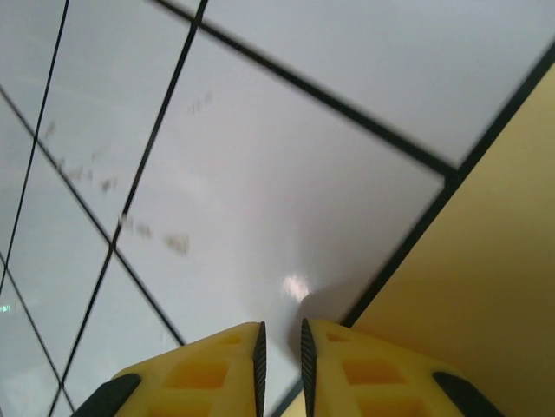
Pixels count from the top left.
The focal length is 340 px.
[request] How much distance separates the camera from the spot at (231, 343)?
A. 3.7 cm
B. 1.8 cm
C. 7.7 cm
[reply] C
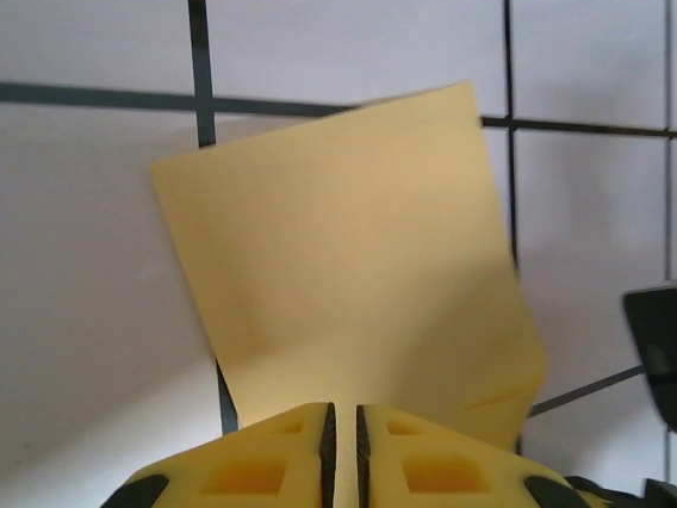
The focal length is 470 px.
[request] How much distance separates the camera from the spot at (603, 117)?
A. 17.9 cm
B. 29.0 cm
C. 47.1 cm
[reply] A
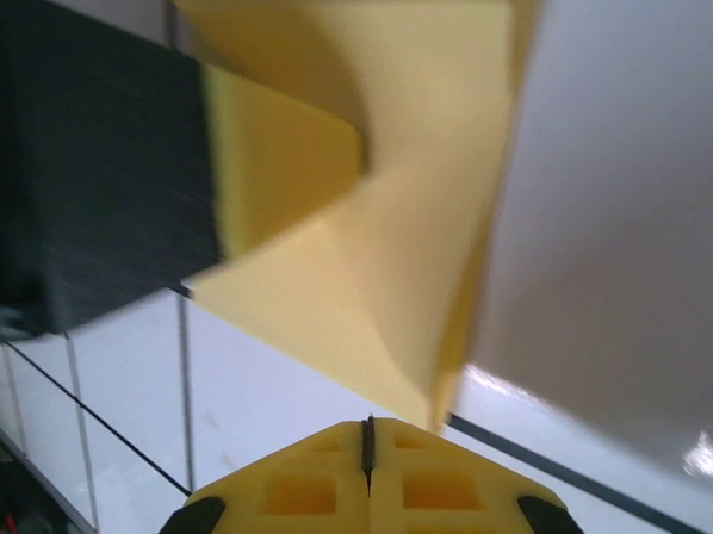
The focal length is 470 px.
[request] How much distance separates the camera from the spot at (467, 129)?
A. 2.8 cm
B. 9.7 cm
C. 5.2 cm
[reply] B
